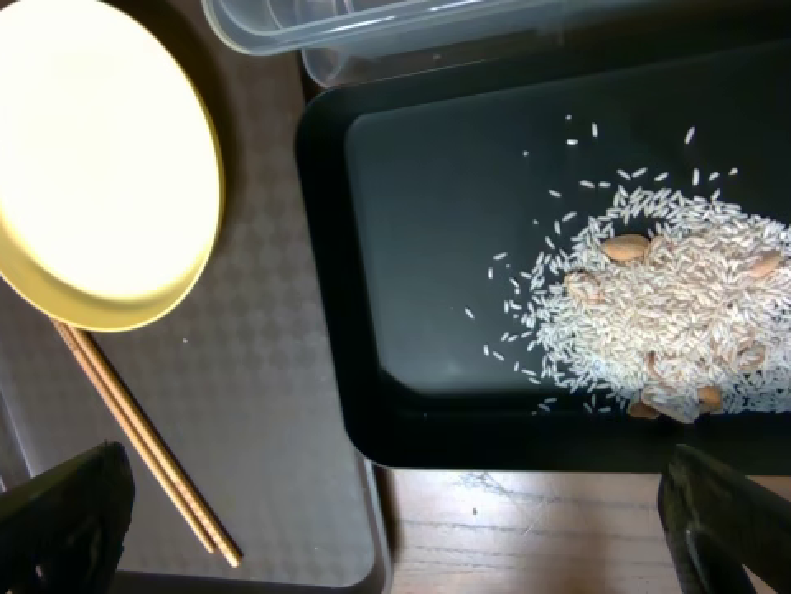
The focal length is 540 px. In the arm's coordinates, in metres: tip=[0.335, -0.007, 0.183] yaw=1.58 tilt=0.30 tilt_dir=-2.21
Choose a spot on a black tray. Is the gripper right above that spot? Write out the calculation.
Black tray: pixel (424, 188)
Where the gripper would land: (482, 274)
Error right in the picture ~ -0.031 m
Error up in the picture ~ 0.043 m
Picture right, in the arm's axes = (cos(yaw), sin(yaw)) = (cos(1.58), sin(1.58)) = (-0.009, 1.000)
Picture up, in the arm's axes = (-sin(yaw), cos(yaw)) = (-1.000, -0.009)
Move = error right * picture right + error up * picture up = -0.031 * (-0.009, 1.000) + 0.043 * (-1.000, -0.009) = (-0.043, -0.031) m
Goal = tip + move = (0.335, -0.007) + (-0.043, -0.031) = (0.292, -0.038) m
Length of the move = sqrt((-0.043)**2 + (-0.031)**2) = 0.053 m
Lined up (within 0.02 m)? 0.053 >= 0.02, so no
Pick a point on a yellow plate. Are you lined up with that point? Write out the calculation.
Yellow plate: pixel (84, 155)
Where the gripper would land: (482, 274)
Error right in the picture ~ -0.235 m
Error up in the picture ~ 0.060 m
Picture right, in the arm's axes = (cos(yaw), sin(yaw)) = (cos(1.58), sin(1.58)) = (-0.009, 1.000)
Picture up, in the arm's axes = (-sin(yaw), cos(yaw)) = (-1.000, -0.009)
Move = error right * picture right + error up * picture up = -0.235 * (-0.009, 1.000) + 0.060 * (-1.000, -0.009) = (-0.058, -0.236) m
Goal = tip + move = (0.335, -0.007) + (-0.058, -0.236) = (0.277, -0.243) m
Length of the move = sqrt((-0.058)**2 + (-0.236)**2) = 0.243 m
Lined up (within 0.02 m)? 0.243 >= 0.02, so no
